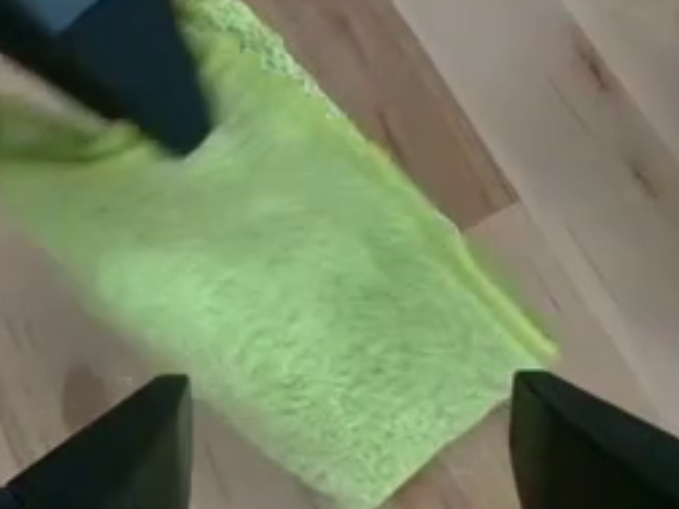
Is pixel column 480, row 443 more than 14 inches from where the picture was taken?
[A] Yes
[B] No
B
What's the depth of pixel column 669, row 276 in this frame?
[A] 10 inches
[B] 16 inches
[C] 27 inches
A
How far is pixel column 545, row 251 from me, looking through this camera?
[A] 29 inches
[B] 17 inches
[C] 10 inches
C
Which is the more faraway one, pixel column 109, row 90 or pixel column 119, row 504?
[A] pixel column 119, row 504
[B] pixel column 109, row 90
B
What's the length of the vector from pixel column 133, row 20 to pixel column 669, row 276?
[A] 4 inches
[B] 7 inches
B
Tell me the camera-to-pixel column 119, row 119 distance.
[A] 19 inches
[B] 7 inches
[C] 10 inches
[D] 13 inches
B
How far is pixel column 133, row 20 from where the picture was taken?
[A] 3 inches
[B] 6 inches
B
